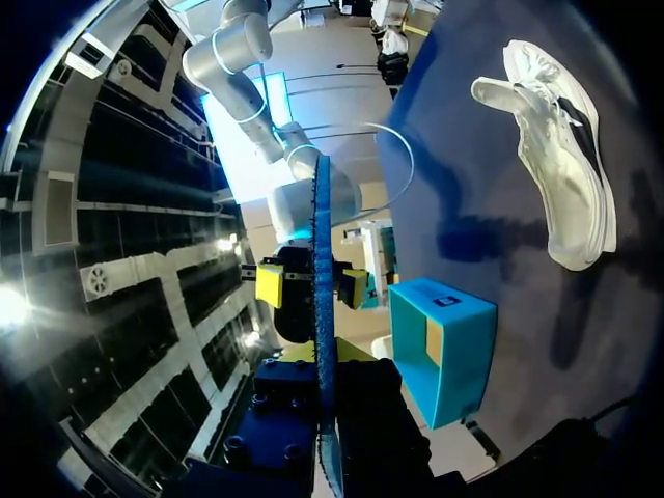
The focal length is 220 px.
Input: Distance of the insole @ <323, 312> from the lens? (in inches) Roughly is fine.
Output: 3
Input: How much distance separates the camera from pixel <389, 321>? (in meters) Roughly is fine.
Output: 2.73
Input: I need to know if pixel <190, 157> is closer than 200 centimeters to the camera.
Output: No.
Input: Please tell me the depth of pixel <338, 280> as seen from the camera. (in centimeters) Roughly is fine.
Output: 23
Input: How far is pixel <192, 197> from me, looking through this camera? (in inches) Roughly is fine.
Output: 171
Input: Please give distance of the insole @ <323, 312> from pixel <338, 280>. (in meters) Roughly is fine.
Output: 0.16
